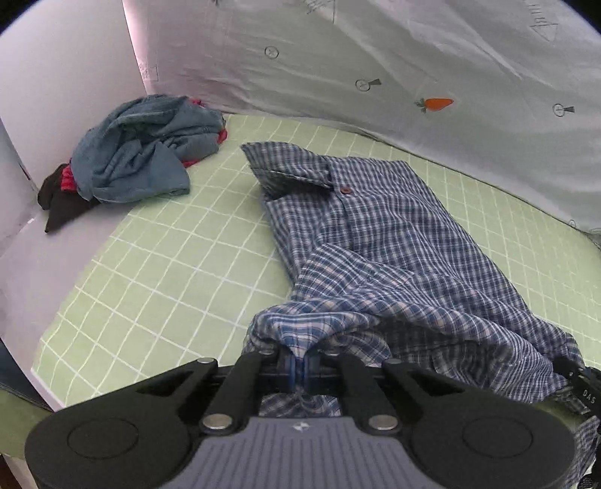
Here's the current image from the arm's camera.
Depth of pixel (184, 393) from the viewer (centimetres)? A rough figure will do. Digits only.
7

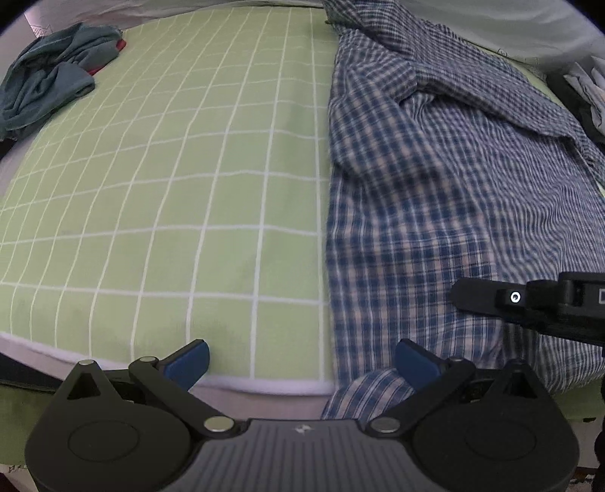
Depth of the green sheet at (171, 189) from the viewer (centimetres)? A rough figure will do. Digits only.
21

